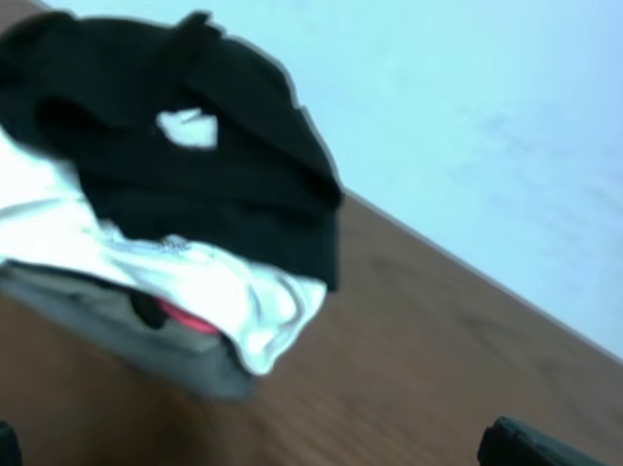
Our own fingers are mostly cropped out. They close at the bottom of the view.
**What's the horizontal offset of the black garment at (76, 80) from the tool tip in this view (millimeters)? A rough figure will do. Don't use digits.**
Eighty-three millimetres to the left

**Which way, and how far, should the hand shift sideways to be centered on the white garment at (12, 213) (millimeters)? A rough figure will do. Don't use digits.**
One hundred nineteen millimetres to the left

**Determine if the end effector, advanced 400 millimetres along its pointing direction, would still be short of the white garment at (12, 213). (Y/N)**
N

**please estimate depth for the black garment at (76, 80)
[millimeters] A rough figure will do. Don't use digits.**
Two hundred thirty-two millimetres

